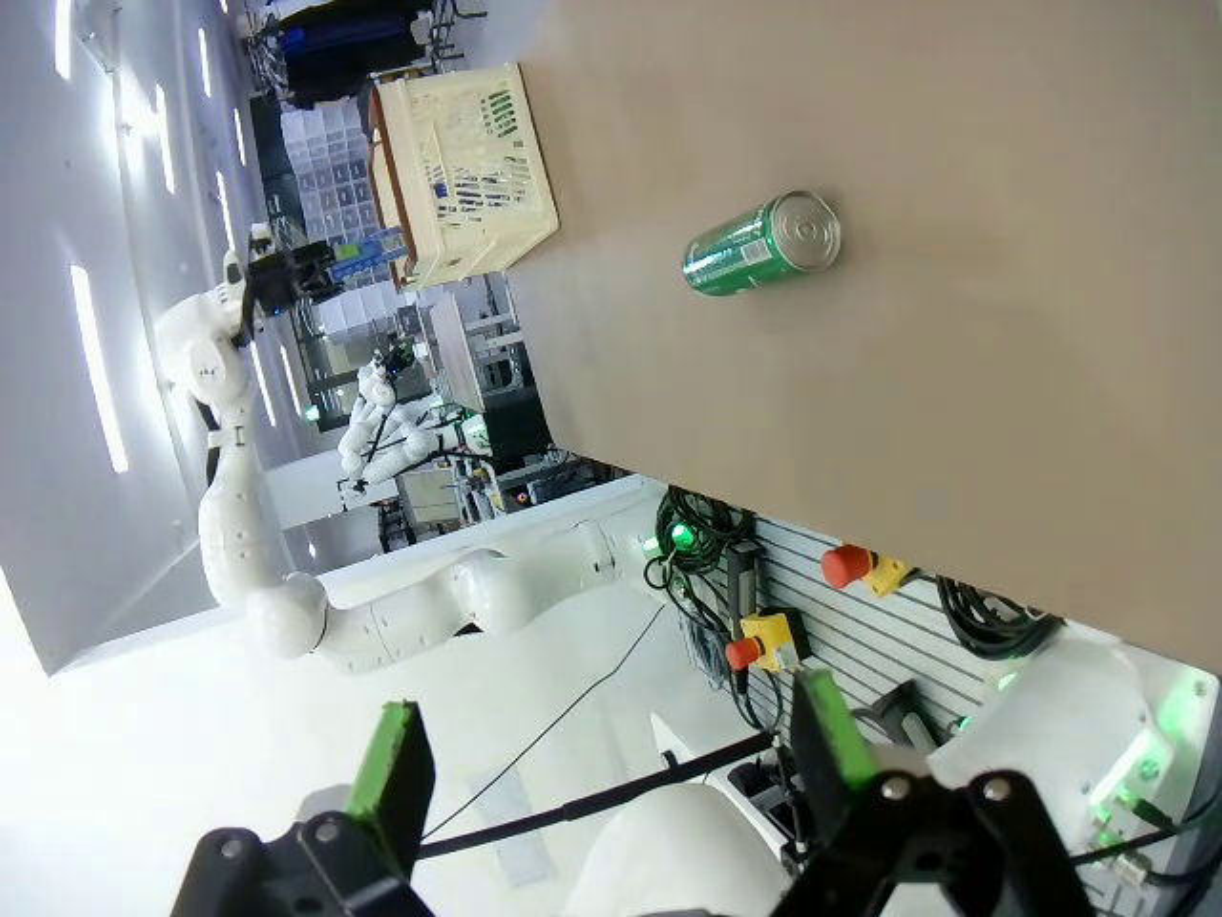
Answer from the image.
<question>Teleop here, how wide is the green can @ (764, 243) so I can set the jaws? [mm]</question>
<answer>47 mm</answer>
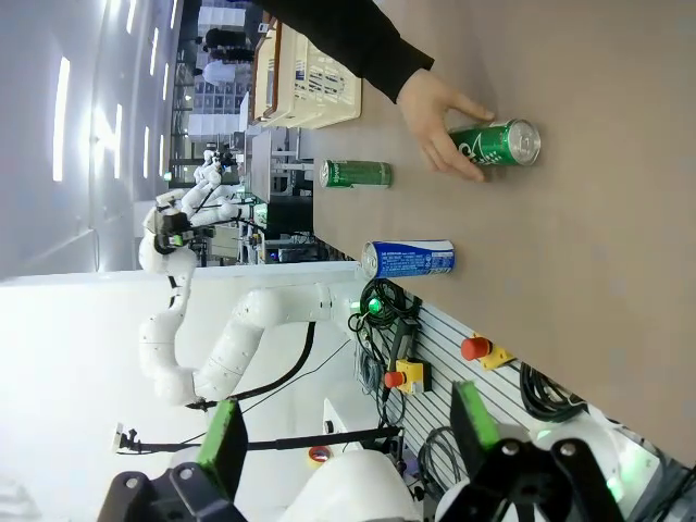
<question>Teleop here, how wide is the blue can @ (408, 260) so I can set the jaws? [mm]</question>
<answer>51 mm</answer>
